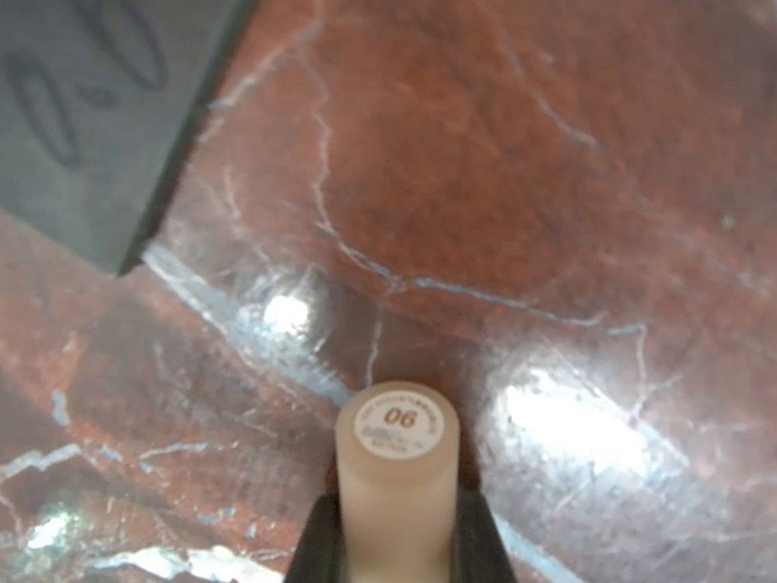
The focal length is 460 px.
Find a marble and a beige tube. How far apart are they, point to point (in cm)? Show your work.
Marble: at (623, 156), depth ≈ 6.8 cm
Beige tube: at (397, 424), depth ≈ 7.5 cm
Difference in the image plane ≈ 5.2 cm
Depth difference = 7.5 - 6.8 = 0.7 cm
Distance = √(difference in the image plane² + depth difference²) = √(5.2² + 0.7²) = 5.2 cm
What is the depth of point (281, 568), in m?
0.108
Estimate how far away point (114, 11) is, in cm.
6.2
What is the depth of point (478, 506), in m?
0.088
